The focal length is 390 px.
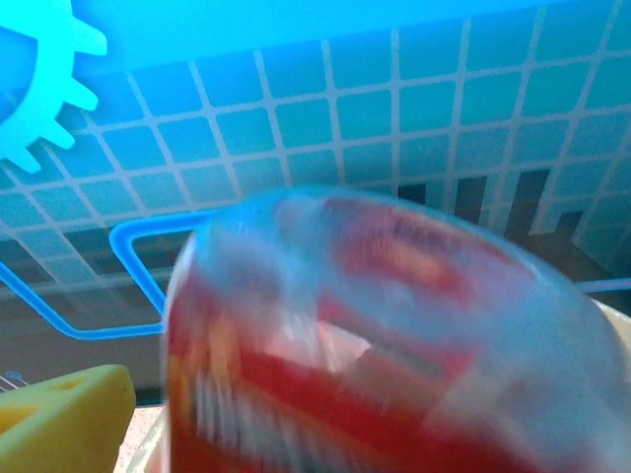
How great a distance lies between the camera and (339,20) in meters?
0.200

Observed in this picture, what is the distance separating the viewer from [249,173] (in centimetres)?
26.7

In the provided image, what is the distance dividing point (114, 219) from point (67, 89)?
10.1cm

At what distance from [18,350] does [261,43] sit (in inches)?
17.02

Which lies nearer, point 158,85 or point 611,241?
point 158,85

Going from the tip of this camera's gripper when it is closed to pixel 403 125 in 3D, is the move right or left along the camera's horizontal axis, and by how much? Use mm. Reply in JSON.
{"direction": "right", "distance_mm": 53}

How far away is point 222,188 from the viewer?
0.275 metres

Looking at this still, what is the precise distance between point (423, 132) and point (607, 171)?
139 millimetres

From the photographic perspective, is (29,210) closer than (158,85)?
No

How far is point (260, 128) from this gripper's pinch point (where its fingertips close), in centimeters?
18.6

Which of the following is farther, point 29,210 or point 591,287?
point 591,287

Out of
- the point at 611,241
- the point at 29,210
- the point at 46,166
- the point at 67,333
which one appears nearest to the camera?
the point at 46,166

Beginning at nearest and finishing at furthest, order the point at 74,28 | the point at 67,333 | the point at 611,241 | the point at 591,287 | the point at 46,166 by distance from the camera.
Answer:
the point at 74,28 < the point at 46,166 < the point at 611,241 < the point at 591,287 < the point at 67,333

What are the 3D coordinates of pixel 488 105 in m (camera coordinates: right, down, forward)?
(0.104, -0.082, 0.233)

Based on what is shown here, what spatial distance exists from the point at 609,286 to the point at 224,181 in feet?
1.193

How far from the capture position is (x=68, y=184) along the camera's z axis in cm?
27.0

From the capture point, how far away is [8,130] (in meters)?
0.241

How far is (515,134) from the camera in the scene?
0.809 feet

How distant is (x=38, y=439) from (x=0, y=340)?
45.5 cm

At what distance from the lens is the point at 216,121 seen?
23.9 centimetres

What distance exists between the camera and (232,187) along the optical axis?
0.901ft

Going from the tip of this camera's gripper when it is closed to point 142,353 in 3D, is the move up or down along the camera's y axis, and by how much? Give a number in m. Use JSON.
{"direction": "down", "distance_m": 0.092}

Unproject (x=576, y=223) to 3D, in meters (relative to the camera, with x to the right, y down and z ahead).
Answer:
(0.205, -0.014, 0.302)

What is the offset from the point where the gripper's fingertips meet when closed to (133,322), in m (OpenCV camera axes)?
(-0.187, 0.049, 0.296)

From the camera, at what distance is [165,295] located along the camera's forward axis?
0.358m

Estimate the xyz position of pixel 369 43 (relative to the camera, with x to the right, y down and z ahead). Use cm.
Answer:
(2.8, -10.7, 20.8)
